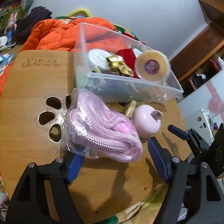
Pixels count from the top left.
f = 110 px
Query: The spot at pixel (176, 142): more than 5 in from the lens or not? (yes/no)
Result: Yes.
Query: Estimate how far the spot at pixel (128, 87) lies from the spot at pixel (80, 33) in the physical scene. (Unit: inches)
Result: 4.7 in.
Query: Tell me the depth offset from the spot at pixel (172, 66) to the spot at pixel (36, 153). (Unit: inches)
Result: -73.7 in.
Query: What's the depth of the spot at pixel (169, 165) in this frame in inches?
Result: 2.7 in.
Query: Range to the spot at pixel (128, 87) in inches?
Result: 6.1 in.
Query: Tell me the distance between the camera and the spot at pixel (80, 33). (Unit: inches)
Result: 5.2 in.
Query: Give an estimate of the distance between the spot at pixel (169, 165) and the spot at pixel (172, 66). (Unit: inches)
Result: 100.9 in.
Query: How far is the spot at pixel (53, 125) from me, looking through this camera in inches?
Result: 5.2 in.
